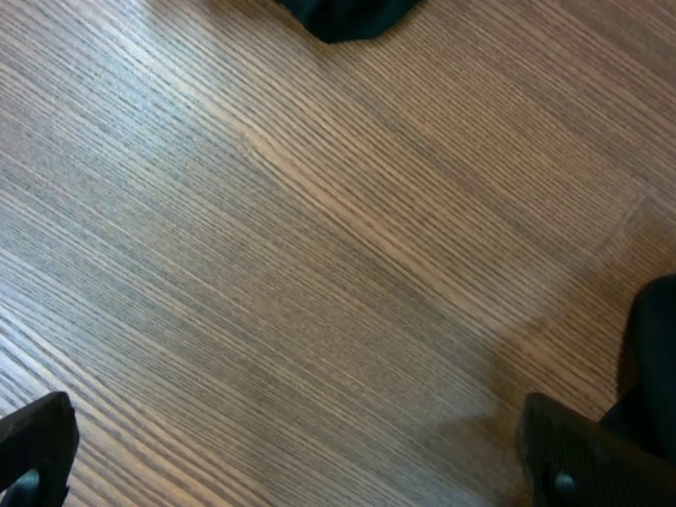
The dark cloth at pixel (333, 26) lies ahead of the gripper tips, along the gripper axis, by 138 mm.
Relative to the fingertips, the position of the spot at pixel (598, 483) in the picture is lower.
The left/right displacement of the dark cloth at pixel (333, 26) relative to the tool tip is 14 mm to the right.
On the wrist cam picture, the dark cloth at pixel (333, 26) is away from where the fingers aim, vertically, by 74 mm up.
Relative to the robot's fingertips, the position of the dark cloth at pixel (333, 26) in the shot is higher.
